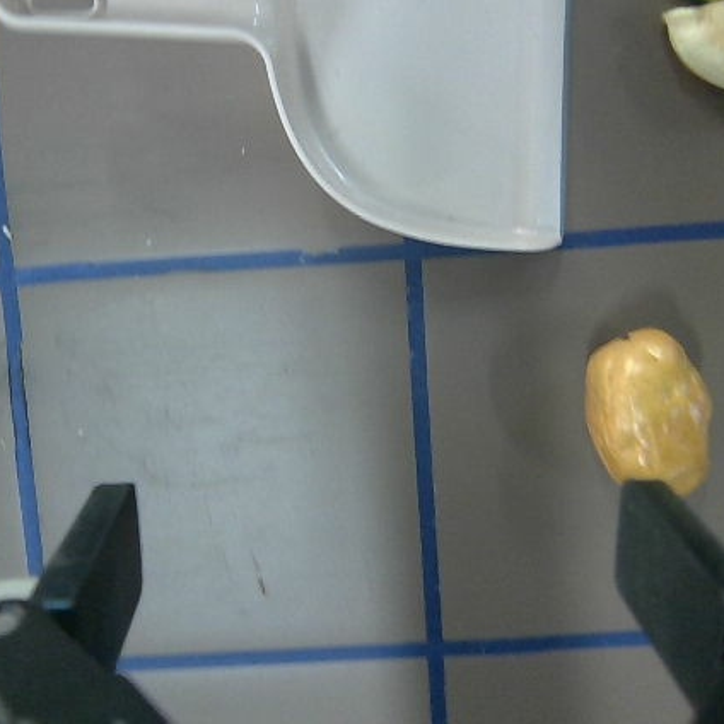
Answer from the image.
With 15 centimetres more along my pointing direction, would I still be short of the dustpan located at x=427, y=75?
yes

Which way and how far, horizontally and vertically, to line the fingers up with the dustpan located at x=427, y=75, in cm? Roughly is fine. Number only. Use signs: + is right and down.
(4, -11)

